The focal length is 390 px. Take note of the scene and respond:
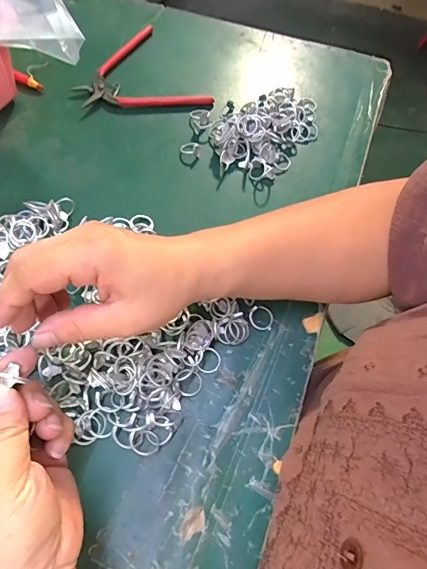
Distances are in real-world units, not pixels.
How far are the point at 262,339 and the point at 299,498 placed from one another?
0.396 feet

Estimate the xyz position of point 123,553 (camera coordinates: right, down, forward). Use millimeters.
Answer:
(-58, 173, 248)

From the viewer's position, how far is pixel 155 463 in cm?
27.0

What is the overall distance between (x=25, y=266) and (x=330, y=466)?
7.54 inches

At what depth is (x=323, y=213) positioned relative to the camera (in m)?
0.290

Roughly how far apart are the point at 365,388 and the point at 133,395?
6.17 inches

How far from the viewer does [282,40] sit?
460 millimetres

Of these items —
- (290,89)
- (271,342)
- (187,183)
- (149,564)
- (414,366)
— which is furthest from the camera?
(290,89)

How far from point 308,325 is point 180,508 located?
6.47 inches

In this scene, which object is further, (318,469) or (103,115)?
(103,115)

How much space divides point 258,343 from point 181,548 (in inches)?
5.82

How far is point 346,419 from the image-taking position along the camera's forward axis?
215mm

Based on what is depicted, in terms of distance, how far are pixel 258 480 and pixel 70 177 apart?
0.316 meters

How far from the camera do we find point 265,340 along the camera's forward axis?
0.310m

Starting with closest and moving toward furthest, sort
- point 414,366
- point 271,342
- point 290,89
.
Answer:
point 414,366 → point 271,342 → point 290,89

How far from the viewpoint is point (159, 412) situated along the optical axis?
28.0 cm

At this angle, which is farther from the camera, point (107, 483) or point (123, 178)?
point (123, 178)

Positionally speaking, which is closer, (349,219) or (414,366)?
(414,366)

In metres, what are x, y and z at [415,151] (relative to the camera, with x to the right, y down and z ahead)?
(0.701, -0.463, 1.338)

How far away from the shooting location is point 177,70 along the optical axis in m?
0.460

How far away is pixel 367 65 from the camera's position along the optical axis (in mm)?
450

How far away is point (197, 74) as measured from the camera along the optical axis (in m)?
0.451

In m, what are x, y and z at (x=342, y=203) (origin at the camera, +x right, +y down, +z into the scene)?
(0.098, -0.061, 0.293)
